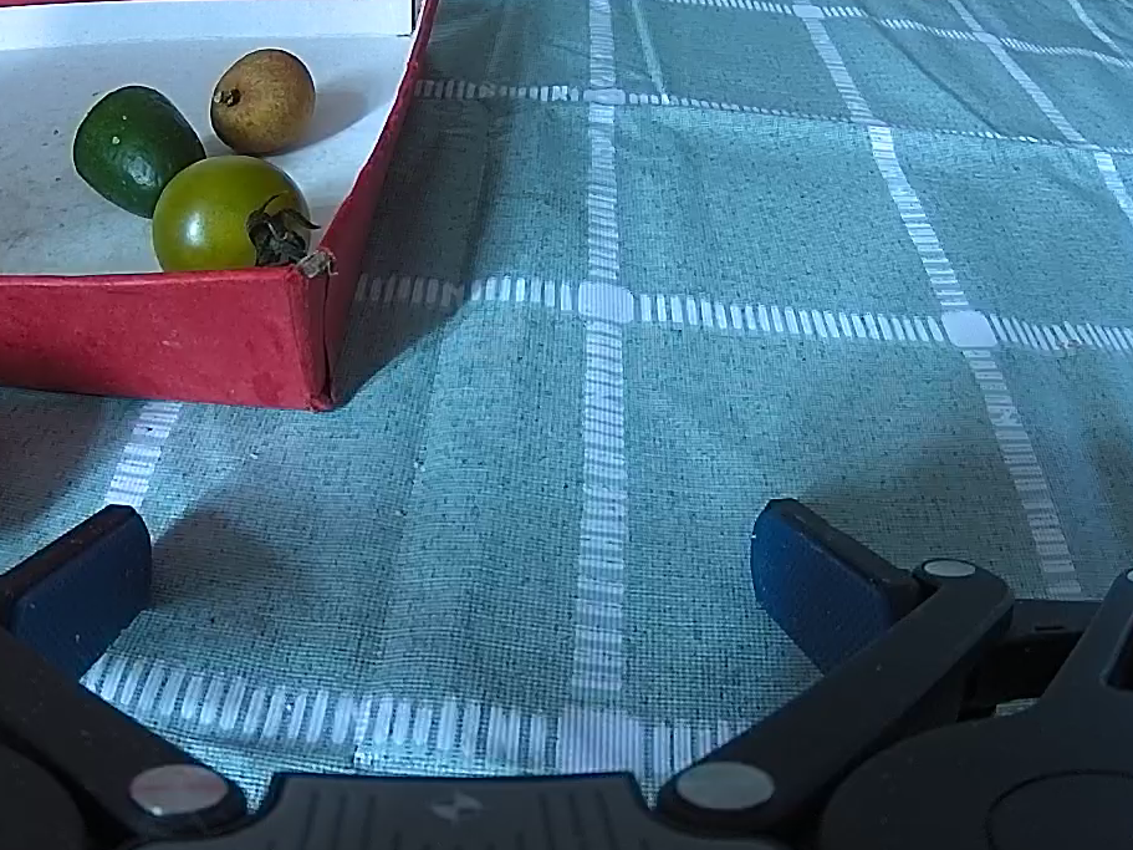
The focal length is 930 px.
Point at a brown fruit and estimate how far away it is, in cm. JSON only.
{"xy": [265, 95], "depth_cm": 24.4}
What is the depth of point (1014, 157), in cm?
26.9
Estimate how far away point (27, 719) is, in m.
0.06
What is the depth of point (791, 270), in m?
0.22
